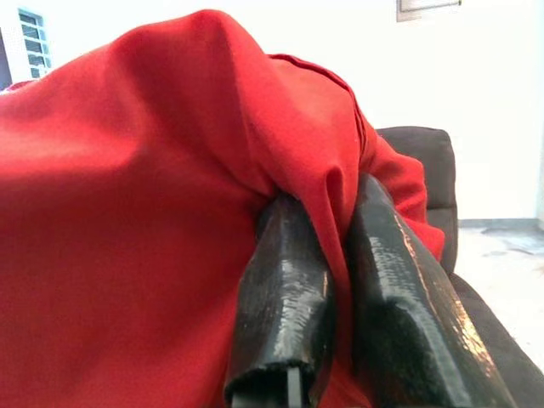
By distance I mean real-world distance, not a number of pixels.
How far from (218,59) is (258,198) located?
3.4 centimetres

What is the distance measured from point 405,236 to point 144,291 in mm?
67

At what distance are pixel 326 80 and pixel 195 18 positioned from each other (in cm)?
3.7

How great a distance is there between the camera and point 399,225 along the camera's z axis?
0.206 ft

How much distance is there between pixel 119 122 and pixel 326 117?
0.05 metres

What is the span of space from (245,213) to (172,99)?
3.4 centimetres

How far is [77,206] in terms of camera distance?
86mm

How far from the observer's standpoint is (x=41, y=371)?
0.10m

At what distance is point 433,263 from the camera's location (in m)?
0.06

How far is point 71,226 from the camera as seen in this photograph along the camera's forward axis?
0.09 meters

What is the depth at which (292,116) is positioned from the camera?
7.0 cm

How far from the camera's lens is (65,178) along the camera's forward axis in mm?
84

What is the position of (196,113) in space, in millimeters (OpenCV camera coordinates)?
(-19, -21, 85)

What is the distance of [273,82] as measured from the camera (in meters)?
0.07

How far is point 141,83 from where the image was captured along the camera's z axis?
8.6 centimetres

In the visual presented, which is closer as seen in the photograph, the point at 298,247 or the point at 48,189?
the point at 298,247

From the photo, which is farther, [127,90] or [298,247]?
[127,90]

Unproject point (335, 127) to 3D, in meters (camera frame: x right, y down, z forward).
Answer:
(0.014, -0.016, 0.077)

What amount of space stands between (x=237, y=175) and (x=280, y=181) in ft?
0.05

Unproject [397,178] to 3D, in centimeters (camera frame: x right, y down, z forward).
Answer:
(4.1, -0.6, 11.2)

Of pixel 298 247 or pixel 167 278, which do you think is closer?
pixel 298 247
